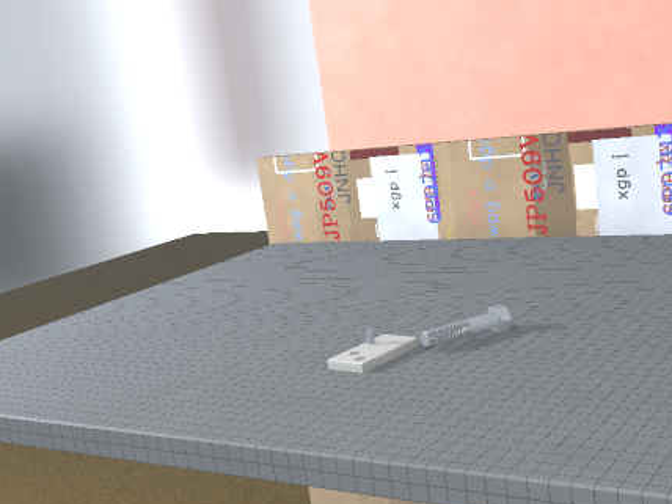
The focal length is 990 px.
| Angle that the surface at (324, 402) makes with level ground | 0° |
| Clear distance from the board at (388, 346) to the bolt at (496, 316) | 0.013 meters |
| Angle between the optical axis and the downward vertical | 80° |
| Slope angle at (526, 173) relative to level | 90° |
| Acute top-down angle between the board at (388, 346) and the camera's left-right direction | 48° |
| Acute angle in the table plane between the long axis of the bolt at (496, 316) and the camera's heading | 65° |
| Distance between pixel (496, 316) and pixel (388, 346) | 0.116 meters |
